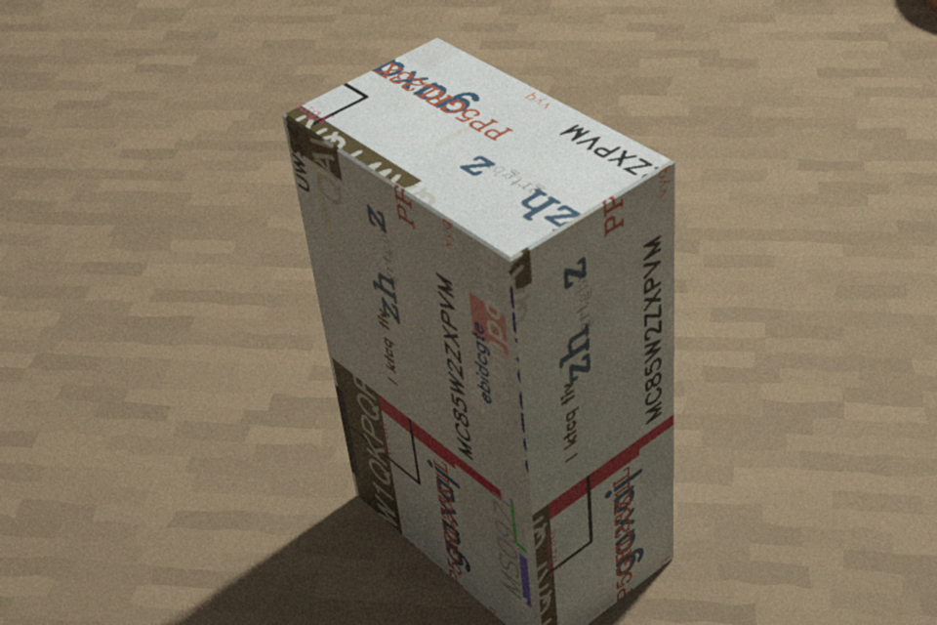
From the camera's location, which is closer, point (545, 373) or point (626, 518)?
point (545, 373)

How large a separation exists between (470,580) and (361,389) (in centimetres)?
7.6

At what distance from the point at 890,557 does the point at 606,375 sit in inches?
5.68

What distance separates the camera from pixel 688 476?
551 millimetres

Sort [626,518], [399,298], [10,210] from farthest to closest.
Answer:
[10,210], [626,518], [399,298]

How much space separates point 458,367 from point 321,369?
0.184 m

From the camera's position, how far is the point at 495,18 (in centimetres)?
82.8

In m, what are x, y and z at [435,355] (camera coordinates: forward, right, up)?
(0.447, -0.010, -0.013)

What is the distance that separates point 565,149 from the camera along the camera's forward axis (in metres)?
0.422

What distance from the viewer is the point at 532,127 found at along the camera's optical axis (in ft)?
1.417

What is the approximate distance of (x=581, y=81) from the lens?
2.523ft

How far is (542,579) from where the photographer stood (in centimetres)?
46.9

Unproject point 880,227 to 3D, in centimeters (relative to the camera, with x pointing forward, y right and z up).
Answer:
(65.5, 18.2, 3.8)

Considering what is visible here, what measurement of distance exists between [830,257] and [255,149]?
289 millimetres

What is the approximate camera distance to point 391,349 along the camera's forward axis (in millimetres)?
469

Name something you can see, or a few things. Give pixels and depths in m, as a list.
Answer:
- box [497,327]: 0.408 m

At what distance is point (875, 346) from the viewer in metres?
0.596

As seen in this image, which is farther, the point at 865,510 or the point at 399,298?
the point at 865,510
